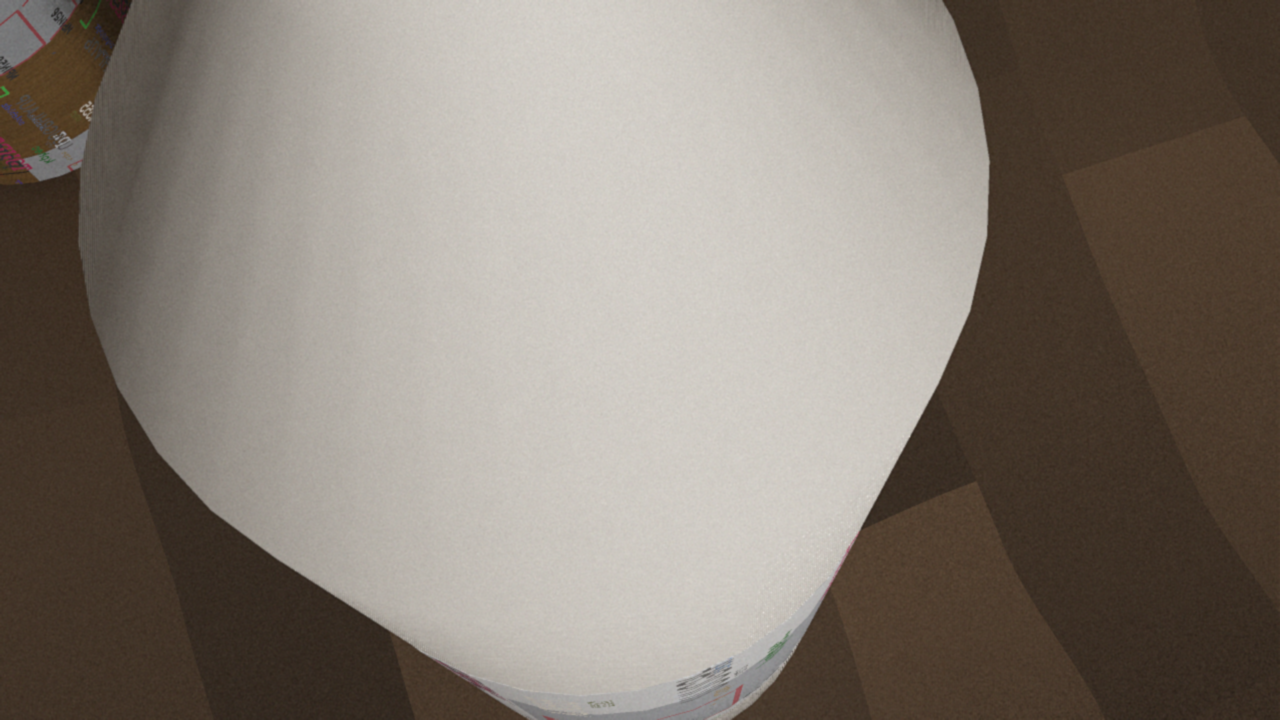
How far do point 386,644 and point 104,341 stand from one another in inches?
9.23

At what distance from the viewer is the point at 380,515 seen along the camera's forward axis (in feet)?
0.431

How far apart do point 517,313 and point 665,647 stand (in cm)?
7.2

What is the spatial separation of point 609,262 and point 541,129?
13mm

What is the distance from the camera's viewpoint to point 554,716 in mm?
267

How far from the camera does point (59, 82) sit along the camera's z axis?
1.213ft

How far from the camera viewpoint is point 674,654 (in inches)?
7.23

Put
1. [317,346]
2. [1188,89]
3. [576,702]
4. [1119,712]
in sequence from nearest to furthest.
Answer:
[317,346] → [576,702] → [1119,712] → [1188,89]

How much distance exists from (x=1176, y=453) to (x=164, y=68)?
1.024 ft

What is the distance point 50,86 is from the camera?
1.209 feet

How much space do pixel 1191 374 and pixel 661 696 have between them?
205mm

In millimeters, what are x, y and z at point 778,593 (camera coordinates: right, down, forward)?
(15, 26, 176)

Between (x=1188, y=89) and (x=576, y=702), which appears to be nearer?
(x=576, y=702)

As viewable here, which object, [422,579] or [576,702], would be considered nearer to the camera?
[422,579]

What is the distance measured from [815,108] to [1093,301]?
289mm

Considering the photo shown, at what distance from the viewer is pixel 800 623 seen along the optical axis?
25.1cm

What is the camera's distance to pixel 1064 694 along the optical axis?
363 mm

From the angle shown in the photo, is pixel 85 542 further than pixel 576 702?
Yes

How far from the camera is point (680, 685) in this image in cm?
22.3

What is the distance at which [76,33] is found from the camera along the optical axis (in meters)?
0.364

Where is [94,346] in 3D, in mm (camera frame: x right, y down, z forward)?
(-137, -3, 395)

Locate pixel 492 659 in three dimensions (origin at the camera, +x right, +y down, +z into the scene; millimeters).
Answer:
(-16, 33, 175)

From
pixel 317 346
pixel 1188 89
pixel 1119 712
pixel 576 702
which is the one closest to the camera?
pixel 317 346
